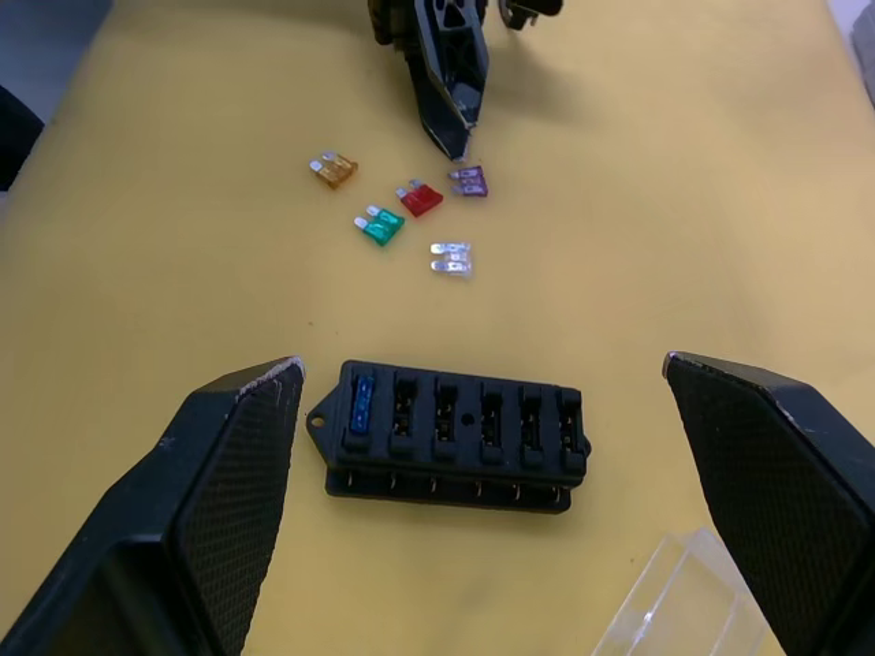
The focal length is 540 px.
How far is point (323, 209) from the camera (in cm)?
25.1
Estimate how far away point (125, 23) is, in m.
0.291
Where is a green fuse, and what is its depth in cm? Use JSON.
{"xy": [387, 224], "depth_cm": 24.9}
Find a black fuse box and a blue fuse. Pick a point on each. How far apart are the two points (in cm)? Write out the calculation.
Black fuse box: at (402, 433), depth ~ 18.5 cm
Blue fuse: at (360, 420), depth ~ 18.1 cm
Gap in the image plane ~ 1.5 cm
Depth gap = 18.5 - 18.1 = 0.4 cm
Distance = sqrt(gap in the image plane**2 + depth gap**2) = sqrt(1.5**2 + 0.4**2) = 1.6 cm
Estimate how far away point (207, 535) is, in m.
0.062
